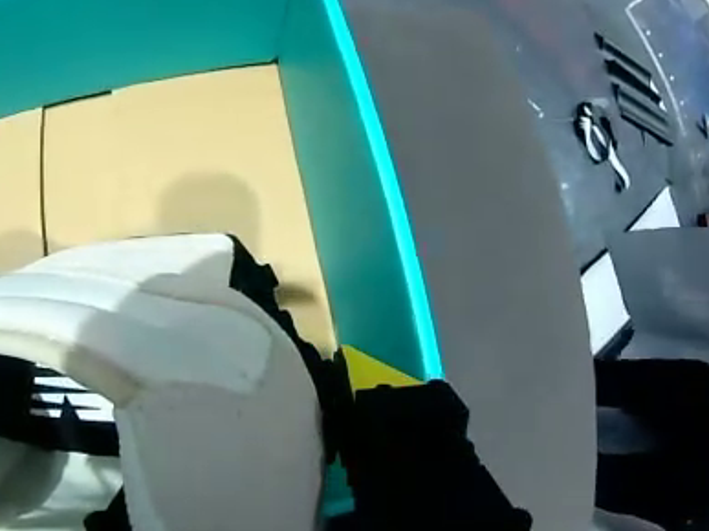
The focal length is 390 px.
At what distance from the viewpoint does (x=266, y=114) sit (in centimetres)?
28.8

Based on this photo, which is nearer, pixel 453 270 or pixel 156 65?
pixel 156 65

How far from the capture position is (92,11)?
0.539ft

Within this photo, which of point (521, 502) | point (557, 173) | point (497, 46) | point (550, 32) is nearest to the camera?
point (521, 502)

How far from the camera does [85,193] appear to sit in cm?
24.0

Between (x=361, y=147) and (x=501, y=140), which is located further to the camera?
(x=501, y=140)

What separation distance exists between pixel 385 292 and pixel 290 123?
17.8cm

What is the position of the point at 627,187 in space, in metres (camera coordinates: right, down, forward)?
(1.368, -0.319, 1.555)

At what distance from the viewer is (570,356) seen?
14.23 inches

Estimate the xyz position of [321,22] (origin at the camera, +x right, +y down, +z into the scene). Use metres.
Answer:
(-0.015, -0.129, 0.178)

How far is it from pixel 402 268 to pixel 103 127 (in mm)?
256

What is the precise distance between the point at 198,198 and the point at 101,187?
7.9 cm

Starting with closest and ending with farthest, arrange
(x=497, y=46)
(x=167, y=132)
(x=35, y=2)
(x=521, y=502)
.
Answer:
(x=35, y=2)
(x=167, y=132)
(x=521, y=502)
(x=497, y=46)

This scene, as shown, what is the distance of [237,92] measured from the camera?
0.924 ft

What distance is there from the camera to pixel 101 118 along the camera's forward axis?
0.246 metres

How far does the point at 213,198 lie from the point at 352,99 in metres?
0.149

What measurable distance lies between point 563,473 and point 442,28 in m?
0.515

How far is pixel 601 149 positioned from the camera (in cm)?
150.7

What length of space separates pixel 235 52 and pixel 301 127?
8.8 cm

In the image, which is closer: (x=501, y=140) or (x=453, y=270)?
(x=453, y=270)

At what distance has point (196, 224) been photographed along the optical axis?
26.6 centimetres

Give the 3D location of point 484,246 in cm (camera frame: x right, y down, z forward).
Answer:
(11.9, -1.5, 34.1)

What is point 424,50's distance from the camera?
0.351m
